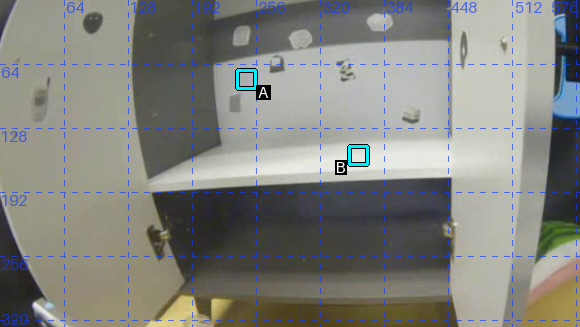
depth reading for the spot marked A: 74 cm
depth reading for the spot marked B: 53 cm
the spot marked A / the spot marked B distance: 36 cm
